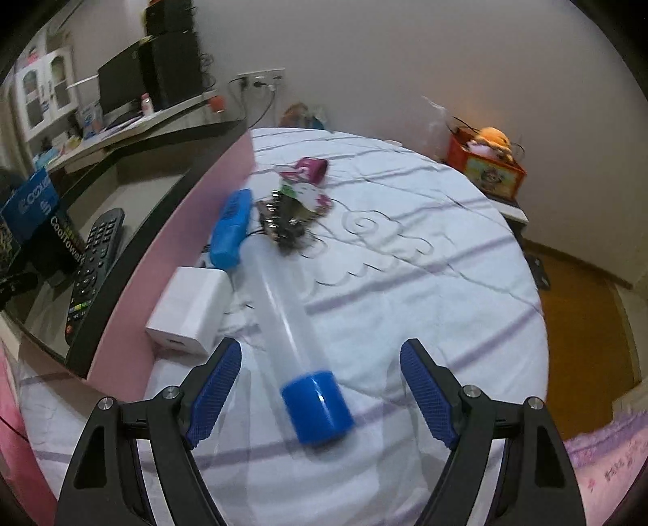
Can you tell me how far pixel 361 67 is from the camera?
75.4 cm

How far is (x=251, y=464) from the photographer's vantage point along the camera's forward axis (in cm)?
8.6

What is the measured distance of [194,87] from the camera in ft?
2.591

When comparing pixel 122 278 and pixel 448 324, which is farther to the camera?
pixel 448 324

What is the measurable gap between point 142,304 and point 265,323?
7.6 cm

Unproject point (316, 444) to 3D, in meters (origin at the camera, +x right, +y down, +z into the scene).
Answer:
(-0.002, 0.075, 0.094)

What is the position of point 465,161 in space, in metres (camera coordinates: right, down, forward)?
(0.566, -0.452, 0.774)

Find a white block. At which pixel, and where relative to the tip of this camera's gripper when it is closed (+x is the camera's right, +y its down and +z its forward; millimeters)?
(188, 312), offset (-73, -17, -6)

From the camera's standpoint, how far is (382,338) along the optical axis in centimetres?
12.9

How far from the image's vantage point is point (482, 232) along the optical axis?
0.619 feet

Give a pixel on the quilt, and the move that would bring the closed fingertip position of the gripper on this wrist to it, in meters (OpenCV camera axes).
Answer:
(425,251), offset (0.078, -0.056, 0.044)

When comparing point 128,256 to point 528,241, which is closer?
point 128,256

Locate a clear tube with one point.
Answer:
[284,308]

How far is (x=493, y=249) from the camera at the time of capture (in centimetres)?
17.5

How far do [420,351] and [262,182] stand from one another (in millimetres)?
221

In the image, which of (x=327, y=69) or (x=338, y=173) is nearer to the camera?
(x=338, y=173)

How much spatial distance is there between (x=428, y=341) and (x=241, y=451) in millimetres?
113

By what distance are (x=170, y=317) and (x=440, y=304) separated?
0.160 metres

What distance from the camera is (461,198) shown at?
22.2 centimetres

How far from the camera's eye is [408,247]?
176 mm
